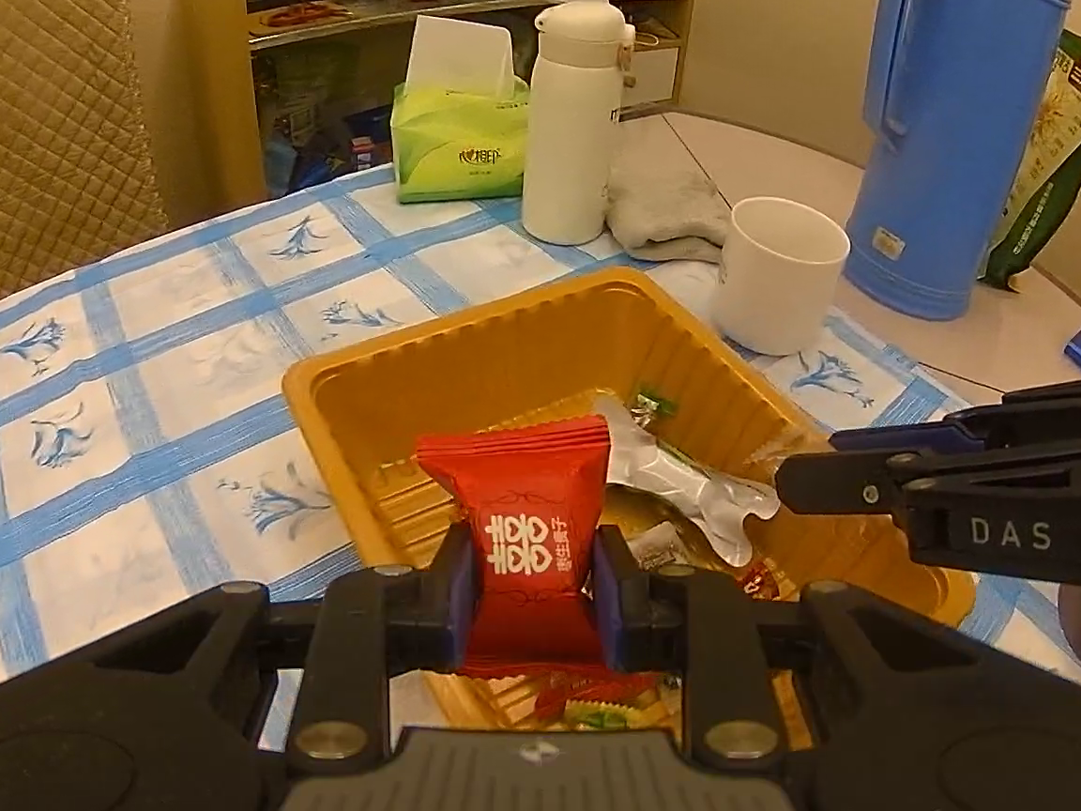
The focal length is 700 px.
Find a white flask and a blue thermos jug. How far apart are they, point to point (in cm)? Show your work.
White flask: pixel (584, 35), depth ~ 44.7 cm
Blue thermos jug: pixel (975, 6), depth ~ 37.1 cm
Gap in the image plane ~ 27.6 cm
Depth gap = 44.7 - 37.1 = 7.6 cm
Distance = sqrt(gap in the image plane**2 + depth gap**2) = sqrt(27.6**2 + 7.6**2) = 28.6 cm
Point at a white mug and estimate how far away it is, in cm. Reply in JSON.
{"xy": [787, 230], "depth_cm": 46.8}
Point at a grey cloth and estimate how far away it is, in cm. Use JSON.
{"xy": [662, 213], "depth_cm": 54.8}
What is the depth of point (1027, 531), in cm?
11.5
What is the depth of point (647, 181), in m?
0.586
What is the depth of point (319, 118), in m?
1.275
